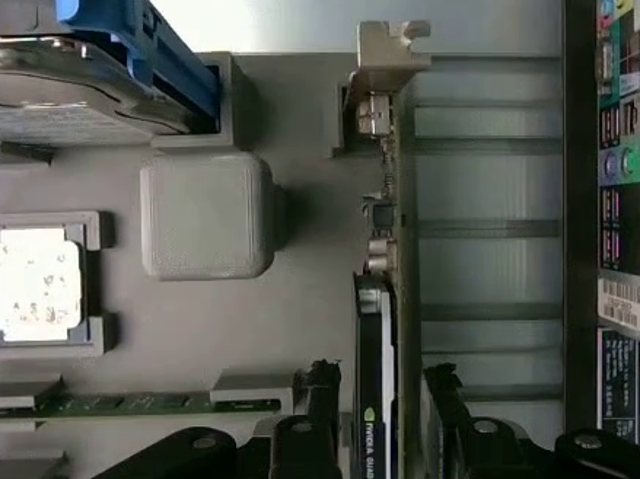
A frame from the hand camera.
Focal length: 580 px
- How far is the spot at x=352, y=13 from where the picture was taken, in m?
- ~0.272 metres
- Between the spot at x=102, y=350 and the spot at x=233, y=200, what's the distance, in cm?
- ~16.8 centimetres
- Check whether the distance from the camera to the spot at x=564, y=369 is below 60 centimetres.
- yes
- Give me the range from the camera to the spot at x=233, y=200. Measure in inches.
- ~5.2 inches
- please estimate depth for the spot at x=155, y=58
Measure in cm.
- ~15.5 centimetres
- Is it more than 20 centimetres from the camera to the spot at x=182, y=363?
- yes
